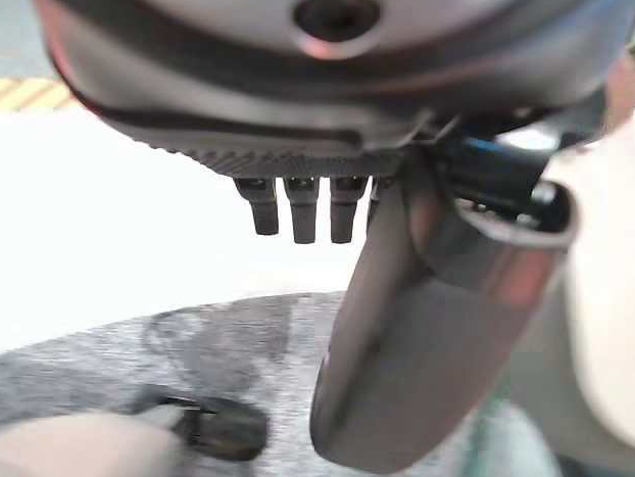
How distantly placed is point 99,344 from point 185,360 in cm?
11.6

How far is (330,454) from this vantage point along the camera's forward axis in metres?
0.089

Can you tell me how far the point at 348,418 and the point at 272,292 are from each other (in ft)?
1.460

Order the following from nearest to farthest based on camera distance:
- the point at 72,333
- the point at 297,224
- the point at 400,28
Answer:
1. the point at 400,28
2. the point at 297,224
3. the point at 72,333

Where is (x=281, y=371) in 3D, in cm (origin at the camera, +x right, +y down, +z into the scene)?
(-5.5, 20.4, 46.9)

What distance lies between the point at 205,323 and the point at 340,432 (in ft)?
1.420

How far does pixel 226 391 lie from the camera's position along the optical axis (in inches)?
17.30

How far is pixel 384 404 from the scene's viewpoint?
6.8 centimetres

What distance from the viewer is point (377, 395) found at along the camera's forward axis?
6.7 centimetres

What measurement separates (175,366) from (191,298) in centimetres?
9.6

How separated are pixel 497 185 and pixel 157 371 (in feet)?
1.639

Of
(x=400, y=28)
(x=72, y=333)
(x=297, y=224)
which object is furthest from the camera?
(x=72, y=333)

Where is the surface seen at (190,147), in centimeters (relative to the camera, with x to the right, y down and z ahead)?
(-2.6, -1.9, 6.6)

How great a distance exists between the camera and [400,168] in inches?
2.55

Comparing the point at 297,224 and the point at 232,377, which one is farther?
the point at 232,377

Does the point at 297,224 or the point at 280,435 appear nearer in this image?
the point at 297,224

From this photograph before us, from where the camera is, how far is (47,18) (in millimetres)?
45

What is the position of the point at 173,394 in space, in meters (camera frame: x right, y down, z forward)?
(-0.198, 0.216, 0.428)

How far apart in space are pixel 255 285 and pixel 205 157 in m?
0.452

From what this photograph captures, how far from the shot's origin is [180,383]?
0.436m

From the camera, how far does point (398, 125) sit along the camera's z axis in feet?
0.182

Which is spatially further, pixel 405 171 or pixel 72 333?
pixel 72 333

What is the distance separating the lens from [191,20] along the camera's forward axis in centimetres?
4.4
